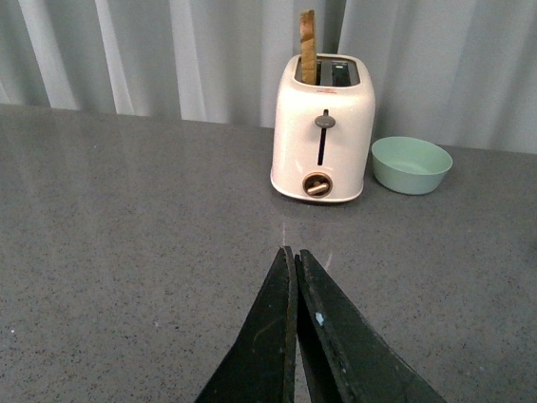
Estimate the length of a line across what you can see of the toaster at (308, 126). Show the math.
True size ≈ 12.4 cm
Opposite edges: (274, 123), (371, 132)
Apparent size = √((371 - 274)² + (132 - 123)²) = 97 px
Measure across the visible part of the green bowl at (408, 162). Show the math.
True size ≈ 11.4 cm
Opposite edges: (373, 165), (450, 165)
Apparent size = 450 - 373 = 77 px
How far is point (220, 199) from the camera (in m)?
0.554
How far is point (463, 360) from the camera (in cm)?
34.0
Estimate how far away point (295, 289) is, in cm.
8.1
